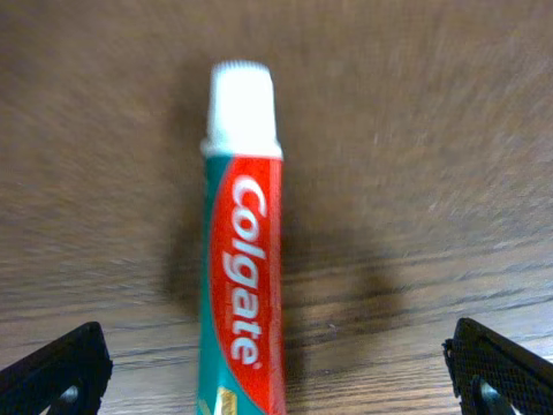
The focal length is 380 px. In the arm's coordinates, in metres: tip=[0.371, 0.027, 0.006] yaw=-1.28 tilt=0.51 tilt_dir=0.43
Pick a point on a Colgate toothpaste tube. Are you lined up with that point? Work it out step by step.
Colgate toothpaste tube: pixel (241, 345)
Where the gripper would land: (278, 340)
Offset right in the image ≈ -0.009 m
Offset up in the image ≈ -0.001 m
Image right, in the arm's axes = (cos(yaw), sin(yaw)) = (cos(-1.28), sin(-1.28)) = (0.287, -0.958)
Image up, in the arm's axes = (-sin(yaw), cos(yaw)) = (0.958, 0.287)
Move = offset right × image right + offset up × image up = -0.009 × (0.287, -0.958) + (-0.001) × (0.958, 0.287) = (-0.004, 0.008) m
New position = tip + move = (0.371, 0.027) + (-0.004, 0.008) = (0.367, 0.035) m
Length of the move = √((-0.004)² + 0.008²) = 0.009 m
Lined up (within 0.02 m)? 0.009 < 0.02, so yes
